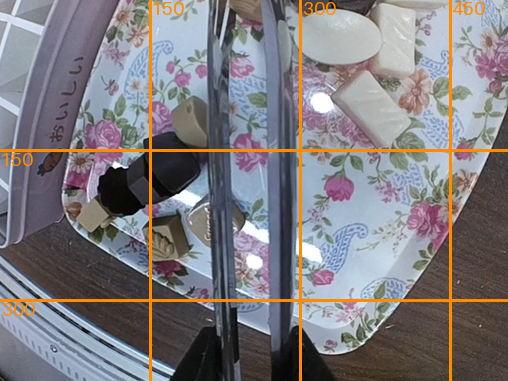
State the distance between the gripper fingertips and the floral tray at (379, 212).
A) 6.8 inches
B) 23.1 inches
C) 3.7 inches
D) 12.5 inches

C) 3.7 inches

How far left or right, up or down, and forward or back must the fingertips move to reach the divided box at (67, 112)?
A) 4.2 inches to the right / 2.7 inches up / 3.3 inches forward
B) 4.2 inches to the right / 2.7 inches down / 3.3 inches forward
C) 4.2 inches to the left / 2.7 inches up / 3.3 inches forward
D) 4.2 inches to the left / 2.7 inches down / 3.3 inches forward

C) 4.2 inches to the left / 2.7 inches up / 3.3 inches forward

